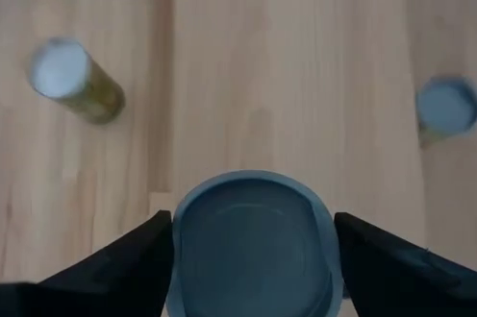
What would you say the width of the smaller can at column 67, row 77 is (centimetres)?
Roughly 5.7 cm

